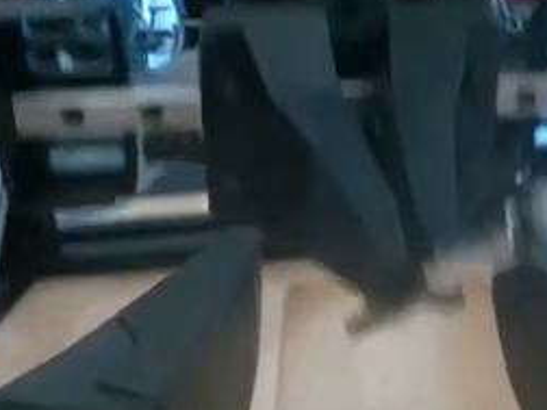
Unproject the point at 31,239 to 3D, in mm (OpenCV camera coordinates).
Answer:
(-183, 25, 552)

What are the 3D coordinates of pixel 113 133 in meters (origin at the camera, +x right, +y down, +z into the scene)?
(-0.041, -0.019, 0.185)

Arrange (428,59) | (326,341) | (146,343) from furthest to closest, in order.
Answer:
(326,341) > (428,59) > (146,343)

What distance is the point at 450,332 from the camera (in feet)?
1.39

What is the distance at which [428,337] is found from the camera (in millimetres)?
421

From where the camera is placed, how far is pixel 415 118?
146 millimetres

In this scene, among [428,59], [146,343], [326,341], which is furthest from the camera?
[326,341]

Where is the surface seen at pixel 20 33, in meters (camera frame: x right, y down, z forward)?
(-0.063, -0.043, 0.177)

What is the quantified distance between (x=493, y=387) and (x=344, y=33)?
0.829 feet

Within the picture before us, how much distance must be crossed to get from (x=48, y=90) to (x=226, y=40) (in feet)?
0.17

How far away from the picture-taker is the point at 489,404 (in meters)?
0.35

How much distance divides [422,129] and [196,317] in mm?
84

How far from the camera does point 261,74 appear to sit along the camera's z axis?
0.517 feet

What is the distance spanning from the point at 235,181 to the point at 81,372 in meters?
0.11

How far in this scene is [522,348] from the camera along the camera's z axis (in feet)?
0.31

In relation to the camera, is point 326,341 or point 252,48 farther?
point 326,341

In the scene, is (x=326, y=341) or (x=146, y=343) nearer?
(x=146, y=343)

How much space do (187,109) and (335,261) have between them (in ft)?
0.22

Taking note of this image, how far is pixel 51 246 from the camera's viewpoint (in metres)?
0.56

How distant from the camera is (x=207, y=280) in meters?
0.08

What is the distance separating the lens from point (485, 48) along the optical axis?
16.6 centimetres

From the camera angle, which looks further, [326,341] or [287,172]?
[326,341]

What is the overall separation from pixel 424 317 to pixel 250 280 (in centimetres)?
37.2
